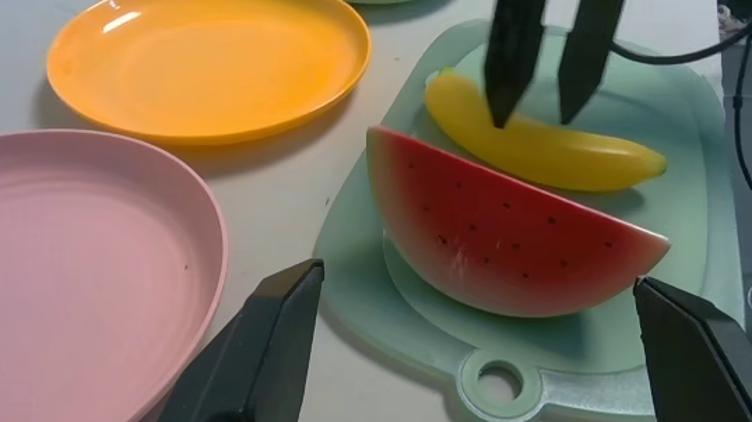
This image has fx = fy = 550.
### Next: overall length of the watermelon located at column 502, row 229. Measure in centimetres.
10.1 centimetres

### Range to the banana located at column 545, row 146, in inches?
10.8 inches

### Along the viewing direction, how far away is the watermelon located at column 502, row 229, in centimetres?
20.8 centimetres

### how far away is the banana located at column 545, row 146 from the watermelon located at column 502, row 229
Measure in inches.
3.4 inches

